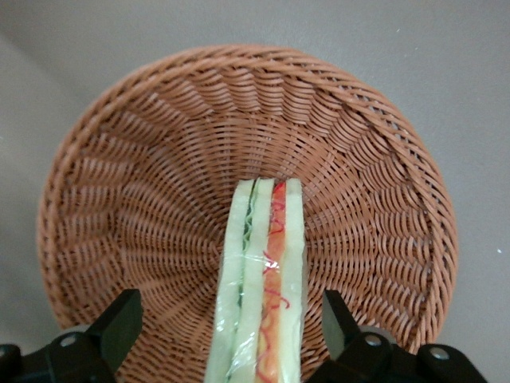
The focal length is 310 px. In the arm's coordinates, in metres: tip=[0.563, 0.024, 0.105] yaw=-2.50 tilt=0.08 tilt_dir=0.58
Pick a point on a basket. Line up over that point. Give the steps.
Basket: pixel (151, 159)
Spot straight below the gripper: (240, 275)
Error right in the picture ≈ -0.080 m
Error up in the picture ≈ 0.066 m
Picture right, in the arm's axes = (cos(yaw), sin(yaw)) = (cos(-2.50), sin(-2.50)) = (-0.801, -0.598)
Picture up, in the arm's axes = (-sin(yaw), cos(yaw)) = (0.598, -0.801)
Move = error right × picture right + error up × picture up = -0.080 × (-0.801, -0.598) + 0.066 × (0.598, -0.801) = (0.104, -0.005) m
New position = tip + move = (0.563, 0.024) + (0.104, -0.005) = (0.667, 0.019) m
Distance to move = √(0.104² + (-0.005)²) = 0.104 m
Lined up already (within 0.02 m)? 0.104 ≥ 0.02, so no
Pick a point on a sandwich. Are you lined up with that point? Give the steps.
Sandwich: pixel (261, 280)
Spot straight below the gripper: (240, 275)
Error right in the picture ≈ 0.013 m
Error up in the picture ≈ -0.002 m
Picture right, in the arm's axes = (cos(yaw), sin(yaw)) = (cos(-2.50), sin(-2.50)) = (-0.801, -0.598)
Picture up, in the arm's axes = (-sin(yaw), cos(yaw)) = (0.598, -0.801)
Move = error right × picture right + error up × picture up = 0.013 × (-0.801, -0.598) + (-0.002) × (0.598, -0.801) = (-0.012, -0.006) m
New position = tip + move = (0.563, 0.024) + (-0.012, -0.006) = (0.551, 0.018) m
Distance to move = √((-0.012)² + (-0.006)²) = 0.013 m
Lined up (within 0.02 m)? 0.013 < 0.02, so yes
